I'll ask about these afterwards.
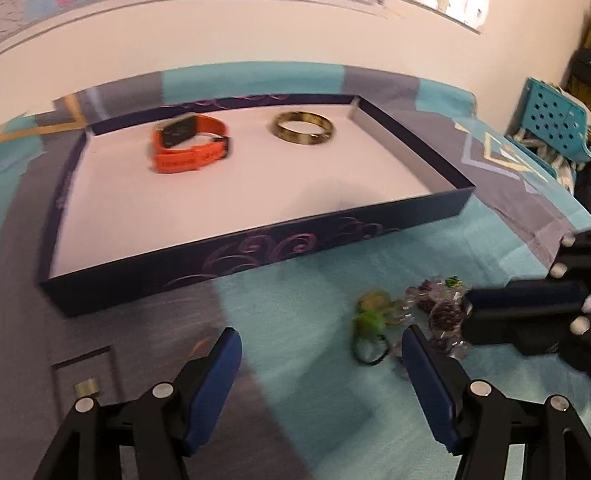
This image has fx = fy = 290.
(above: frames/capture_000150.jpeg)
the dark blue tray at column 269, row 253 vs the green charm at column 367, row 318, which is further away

The dark blue tray

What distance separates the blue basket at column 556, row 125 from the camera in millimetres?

About 538 millimeters

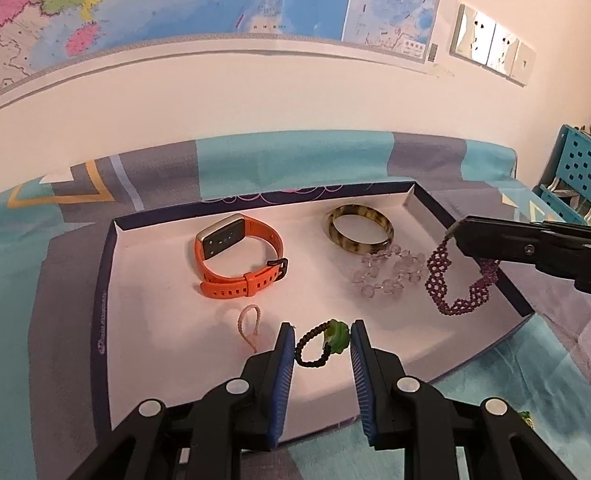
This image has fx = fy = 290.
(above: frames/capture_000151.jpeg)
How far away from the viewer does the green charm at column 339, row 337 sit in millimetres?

About 118 millimeters

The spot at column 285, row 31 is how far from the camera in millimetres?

About 248 millimeters

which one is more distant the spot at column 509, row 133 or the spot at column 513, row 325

The spot at column 509, row 133

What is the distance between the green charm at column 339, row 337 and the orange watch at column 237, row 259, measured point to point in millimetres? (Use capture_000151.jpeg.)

About 125 millimeters

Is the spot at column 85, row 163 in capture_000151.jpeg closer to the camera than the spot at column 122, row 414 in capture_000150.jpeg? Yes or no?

No

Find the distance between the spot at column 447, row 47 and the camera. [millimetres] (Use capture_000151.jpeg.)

About 309 millimeters

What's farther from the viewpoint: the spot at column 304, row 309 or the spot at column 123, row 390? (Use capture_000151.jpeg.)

The spot at column 304, row 309

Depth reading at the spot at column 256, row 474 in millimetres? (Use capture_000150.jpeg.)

About 88 millimeters

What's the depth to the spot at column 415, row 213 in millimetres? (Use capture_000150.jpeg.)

About 187 millimeters

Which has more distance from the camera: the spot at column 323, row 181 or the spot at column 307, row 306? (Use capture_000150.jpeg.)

The spot at column 323, row 181

